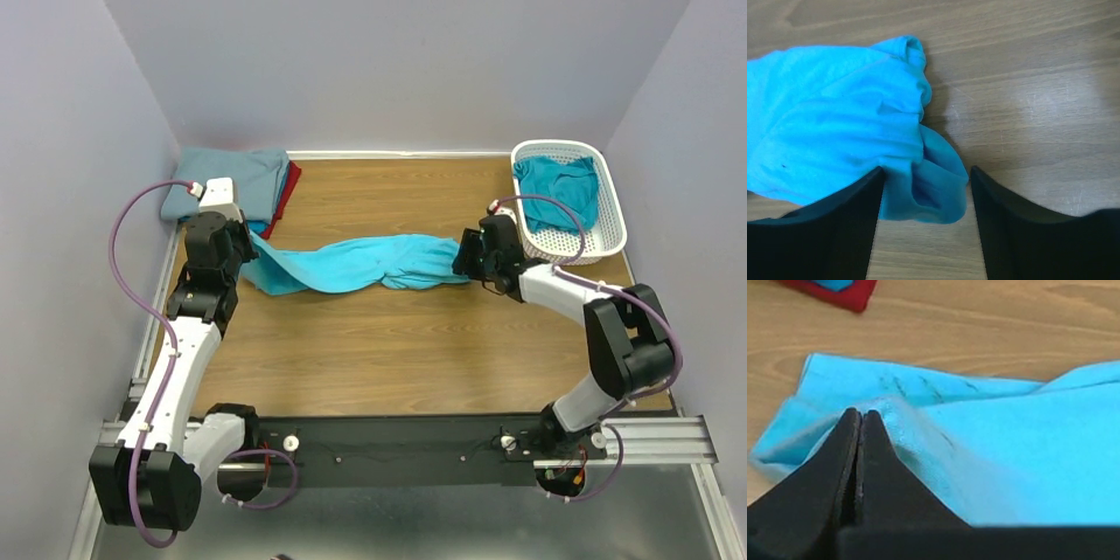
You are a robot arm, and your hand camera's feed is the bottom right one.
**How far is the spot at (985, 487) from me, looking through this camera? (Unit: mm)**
About 352 mm.

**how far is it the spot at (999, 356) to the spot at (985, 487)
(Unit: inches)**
3.9 in or so.

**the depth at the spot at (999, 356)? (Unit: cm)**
Looks like 40.2 cm.

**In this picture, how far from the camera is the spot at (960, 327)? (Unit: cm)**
The depth is 40.4 cm.

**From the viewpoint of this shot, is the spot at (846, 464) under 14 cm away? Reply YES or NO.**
YES

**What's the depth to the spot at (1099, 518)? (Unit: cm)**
The depth is 36.8 cm.

